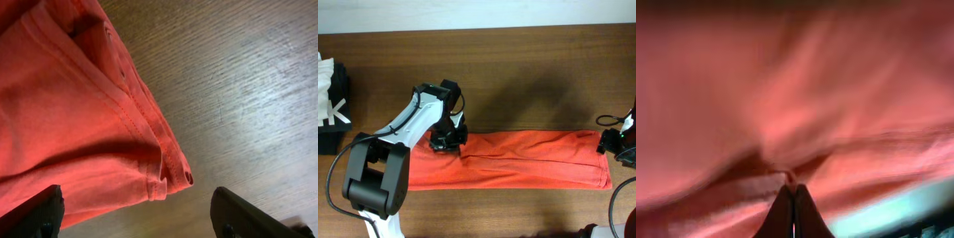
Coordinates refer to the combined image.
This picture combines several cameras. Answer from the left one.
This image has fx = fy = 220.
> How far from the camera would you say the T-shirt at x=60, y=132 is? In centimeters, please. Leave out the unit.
15.5
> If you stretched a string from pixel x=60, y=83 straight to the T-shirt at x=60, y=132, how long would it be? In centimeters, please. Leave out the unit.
3.9
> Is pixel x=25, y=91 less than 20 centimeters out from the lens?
yes
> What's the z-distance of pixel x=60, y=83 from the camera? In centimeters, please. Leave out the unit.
13.8
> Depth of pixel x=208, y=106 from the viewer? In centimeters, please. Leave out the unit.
16.4
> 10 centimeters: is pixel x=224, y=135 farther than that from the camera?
yes
